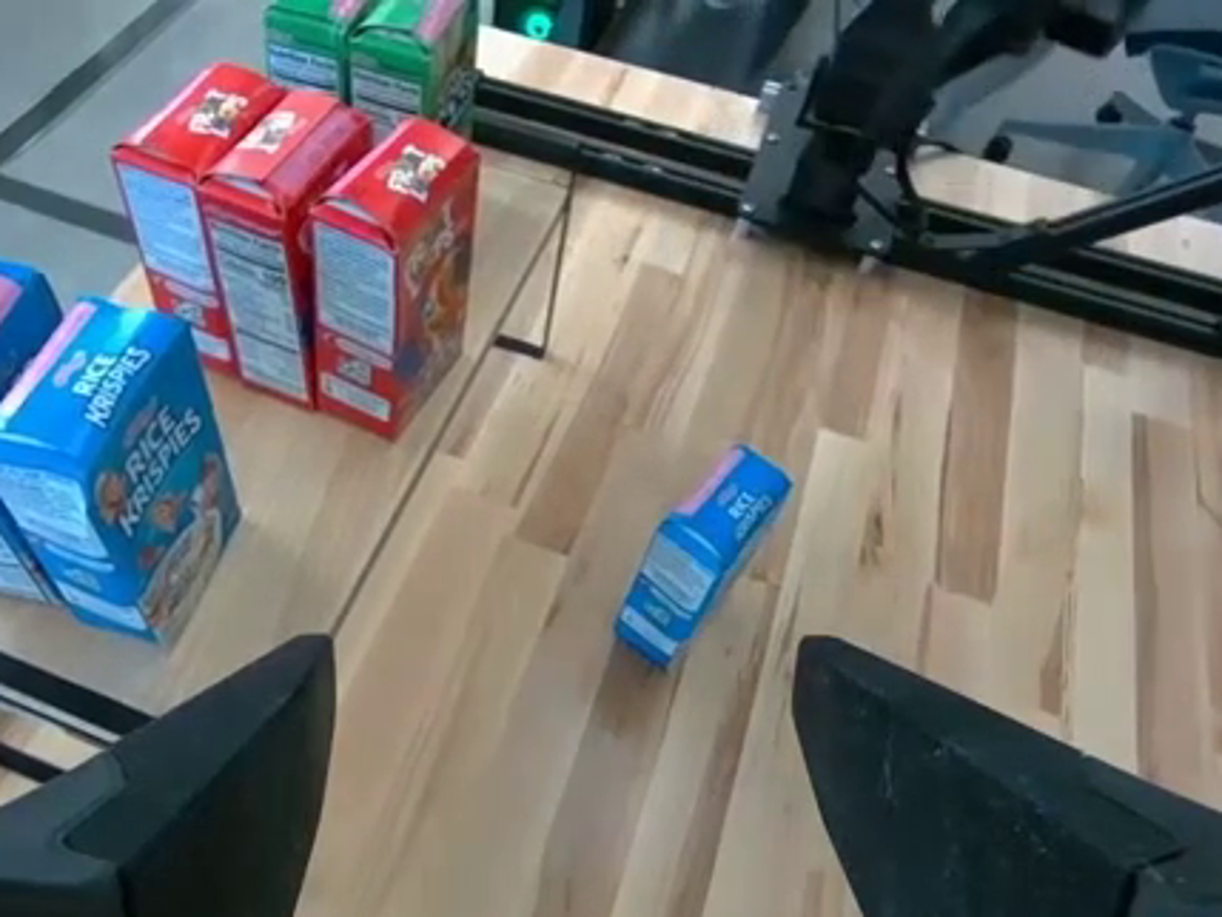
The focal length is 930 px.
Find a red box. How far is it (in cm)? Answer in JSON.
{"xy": [306, 143], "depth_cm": 37.2}
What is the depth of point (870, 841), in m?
0.089
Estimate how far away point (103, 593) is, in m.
0.346
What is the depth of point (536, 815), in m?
0.500
